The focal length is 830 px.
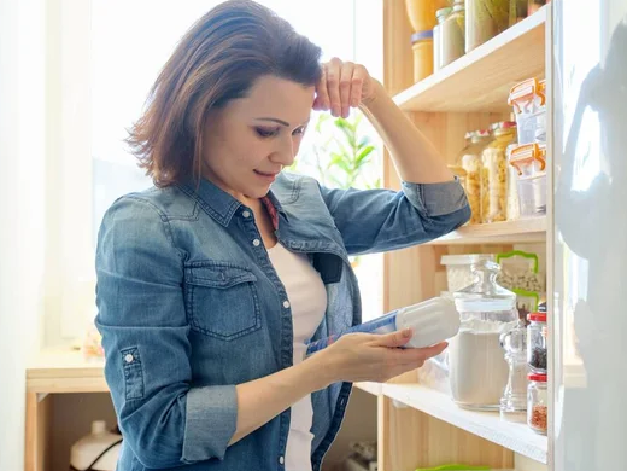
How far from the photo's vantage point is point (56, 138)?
246 cm

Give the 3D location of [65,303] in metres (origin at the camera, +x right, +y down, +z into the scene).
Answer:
(-0.72, 0.20, 2.40)

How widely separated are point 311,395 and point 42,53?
1.63 m

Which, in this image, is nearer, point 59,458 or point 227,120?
point 227,120

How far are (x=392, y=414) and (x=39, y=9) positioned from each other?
1.53m

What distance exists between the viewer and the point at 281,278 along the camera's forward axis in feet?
3.81

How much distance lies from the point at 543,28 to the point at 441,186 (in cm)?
29

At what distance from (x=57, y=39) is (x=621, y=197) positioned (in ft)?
6.99

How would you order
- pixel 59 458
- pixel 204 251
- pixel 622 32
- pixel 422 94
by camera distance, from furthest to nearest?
pixel 59 458, pixel 422 94, pixel 204 251, pixel 622 32

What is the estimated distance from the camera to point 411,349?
3.43 ft

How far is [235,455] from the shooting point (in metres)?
1.09

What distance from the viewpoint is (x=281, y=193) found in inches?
51.7

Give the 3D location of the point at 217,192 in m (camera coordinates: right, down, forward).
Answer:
(-0.13, -0.06, 1.13)

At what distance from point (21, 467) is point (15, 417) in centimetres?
15

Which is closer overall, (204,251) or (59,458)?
(204,251)

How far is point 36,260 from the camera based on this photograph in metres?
2.23

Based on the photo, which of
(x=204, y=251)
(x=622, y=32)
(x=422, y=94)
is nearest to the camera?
(x=622, y=32)

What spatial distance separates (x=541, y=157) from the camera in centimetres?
119

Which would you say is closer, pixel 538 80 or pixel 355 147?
pixel 538 80

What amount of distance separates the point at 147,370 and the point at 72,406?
144 centimetres

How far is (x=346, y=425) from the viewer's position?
248 cm

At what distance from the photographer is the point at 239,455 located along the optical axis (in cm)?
109

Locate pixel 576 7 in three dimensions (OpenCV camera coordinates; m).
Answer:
(0.24, -0.21, 0.76)
